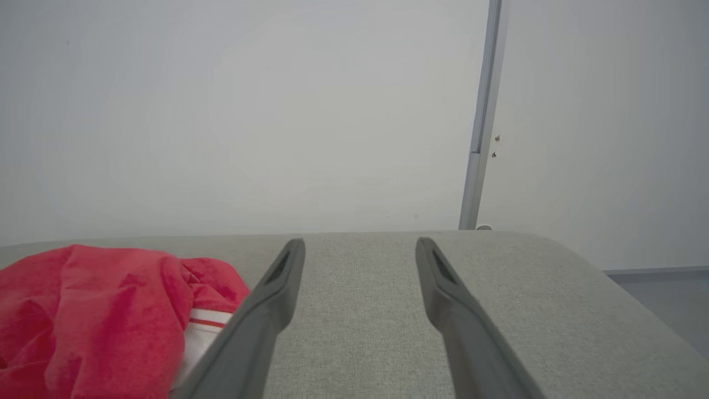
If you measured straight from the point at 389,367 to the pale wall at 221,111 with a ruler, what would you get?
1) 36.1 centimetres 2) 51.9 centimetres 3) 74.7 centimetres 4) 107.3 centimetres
2) 51.9 centimetres
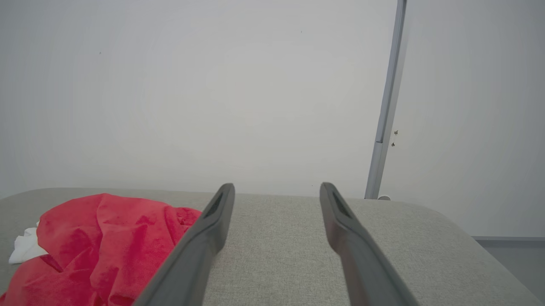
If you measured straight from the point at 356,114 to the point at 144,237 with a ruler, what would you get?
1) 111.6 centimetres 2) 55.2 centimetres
2) 55.2 centimetres
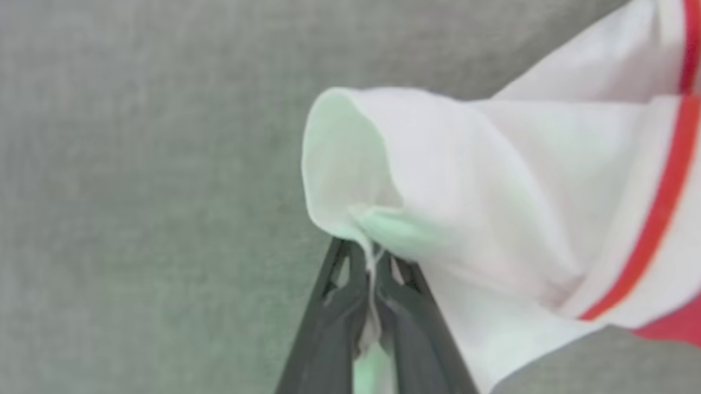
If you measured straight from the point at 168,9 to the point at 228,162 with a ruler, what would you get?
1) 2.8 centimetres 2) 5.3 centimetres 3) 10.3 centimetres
2) 5.3 centimetres
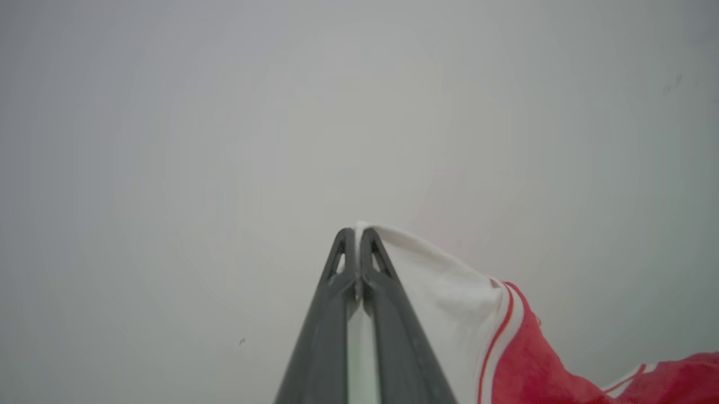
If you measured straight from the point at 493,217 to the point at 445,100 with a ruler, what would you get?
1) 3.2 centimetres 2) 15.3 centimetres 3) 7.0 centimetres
2) 15.3 centimetres
